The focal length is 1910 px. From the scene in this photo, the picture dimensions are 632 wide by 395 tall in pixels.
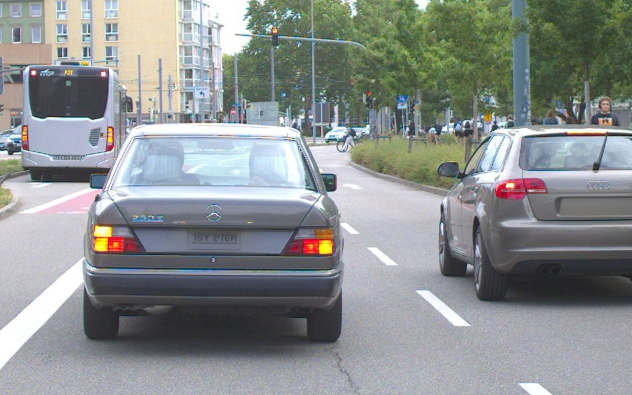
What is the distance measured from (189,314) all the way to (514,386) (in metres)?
1.99

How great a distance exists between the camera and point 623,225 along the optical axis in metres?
14.6

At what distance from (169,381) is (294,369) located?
78 cm

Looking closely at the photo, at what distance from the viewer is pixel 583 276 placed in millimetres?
14680

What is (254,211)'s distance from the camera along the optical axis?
11220 mm

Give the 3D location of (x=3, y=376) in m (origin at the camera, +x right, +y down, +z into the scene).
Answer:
(-1.78, 1.01, 10.86)

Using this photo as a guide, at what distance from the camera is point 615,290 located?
16.6m

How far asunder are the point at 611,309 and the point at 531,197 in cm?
113

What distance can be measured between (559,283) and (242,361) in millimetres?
4308

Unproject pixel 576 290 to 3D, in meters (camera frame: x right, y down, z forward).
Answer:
(2.28, 0.81, 16.70)

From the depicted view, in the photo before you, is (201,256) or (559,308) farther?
(559,308)

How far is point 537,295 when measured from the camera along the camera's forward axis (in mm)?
16206

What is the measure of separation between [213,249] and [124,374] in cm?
90

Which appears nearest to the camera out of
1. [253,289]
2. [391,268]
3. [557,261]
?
[253,289]

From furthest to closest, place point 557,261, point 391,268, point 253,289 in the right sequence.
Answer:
1. point 391,268
2. point 557,261
3. point 253,289

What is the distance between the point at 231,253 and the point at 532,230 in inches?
160

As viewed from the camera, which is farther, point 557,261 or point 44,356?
point 557,261

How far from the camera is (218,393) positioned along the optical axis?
10338mm

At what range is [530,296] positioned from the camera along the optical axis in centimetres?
1518

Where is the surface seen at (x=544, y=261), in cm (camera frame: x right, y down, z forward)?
(175, 49, 1459)

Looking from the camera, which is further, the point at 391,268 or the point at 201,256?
the point at 391,268

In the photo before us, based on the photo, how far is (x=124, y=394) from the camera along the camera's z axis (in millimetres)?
10289

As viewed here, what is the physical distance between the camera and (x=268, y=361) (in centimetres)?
1149
